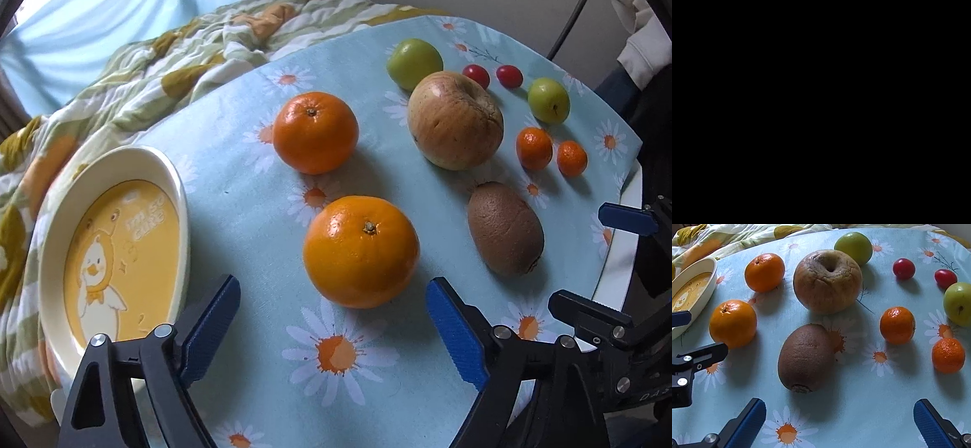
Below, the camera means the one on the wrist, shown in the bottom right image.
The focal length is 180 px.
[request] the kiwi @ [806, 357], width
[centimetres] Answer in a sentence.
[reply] The real-world width of the kiwi @ [806, 357] is close to 4.7 cm.
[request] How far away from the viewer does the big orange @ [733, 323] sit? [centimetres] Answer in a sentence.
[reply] The range from the camera to the big orange @ [733, 323] is 15.4 cm.
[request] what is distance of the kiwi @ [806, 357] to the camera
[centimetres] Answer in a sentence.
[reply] The kiwi @ [806, 357] has a depth from the camera of 13.9 cm.
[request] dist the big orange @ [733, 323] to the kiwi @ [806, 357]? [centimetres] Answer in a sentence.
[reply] The direct distance between the big orange @ [733, 323] and the kiwi @ [806, 357] works out to 8.9 cm.
